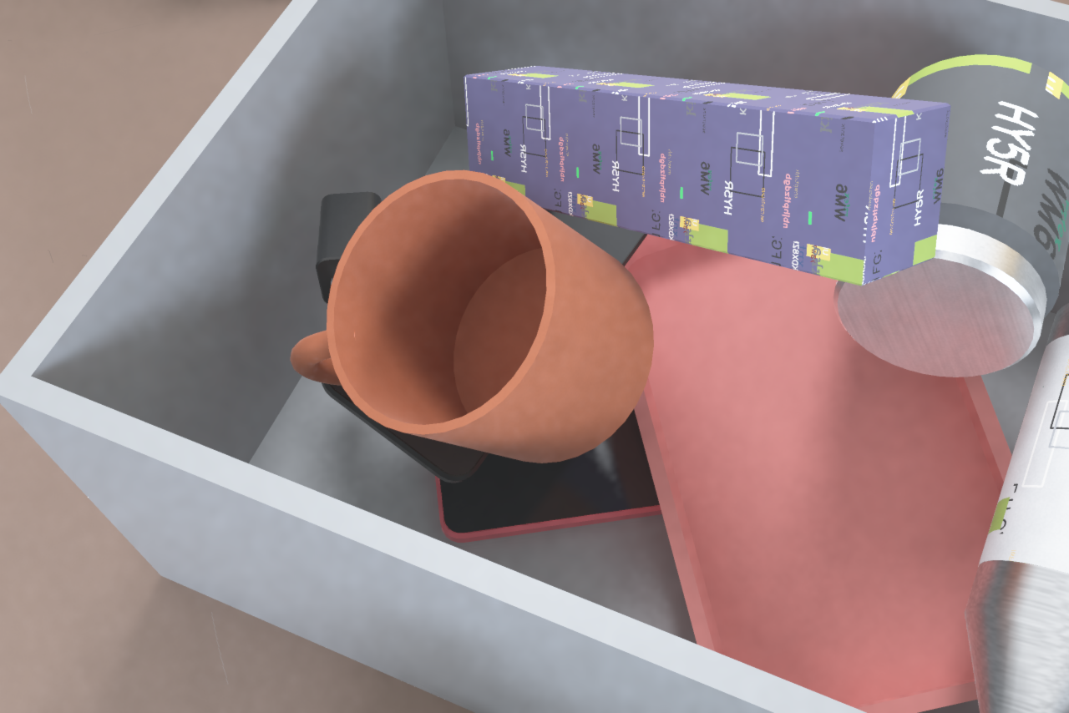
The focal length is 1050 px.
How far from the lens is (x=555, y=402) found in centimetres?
33.6

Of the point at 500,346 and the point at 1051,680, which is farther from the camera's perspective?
the point at 500,346

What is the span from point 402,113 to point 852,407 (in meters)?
0.259

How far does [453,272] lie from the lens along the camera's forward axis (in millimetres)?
401

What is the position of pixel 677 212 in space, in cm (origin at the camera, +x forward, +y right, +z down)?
(34.8, 4.7, -4.8)

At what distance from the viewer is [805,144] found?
0.302 metres

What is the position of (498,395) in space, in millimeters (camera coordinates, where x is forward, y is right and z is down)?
(316, -11, 12)

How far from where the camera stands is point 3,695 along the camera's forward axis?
44.2 cm

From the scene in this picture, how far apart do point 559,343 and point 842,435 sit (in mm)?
178

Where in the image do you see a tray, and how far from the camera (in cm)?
[813, 483], 44.3 cm

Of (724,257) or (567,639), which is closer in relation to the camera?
(567,639)

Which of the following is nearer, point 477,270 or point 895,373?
point 477,270

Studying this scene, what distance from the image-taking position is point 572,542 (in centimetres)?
47.2

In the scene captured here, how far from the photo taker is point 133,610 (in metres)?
0.461

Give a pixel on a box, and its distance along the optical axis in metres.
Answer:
[721, 164], 0.328 metres

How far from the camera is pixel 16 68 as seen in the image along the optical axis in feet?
2.074

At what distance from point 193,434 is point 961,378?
1.024ft

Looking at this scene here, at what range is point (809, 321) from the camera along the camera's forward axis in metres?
0.461

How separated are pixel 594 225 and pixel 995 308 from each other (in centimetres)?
17.2
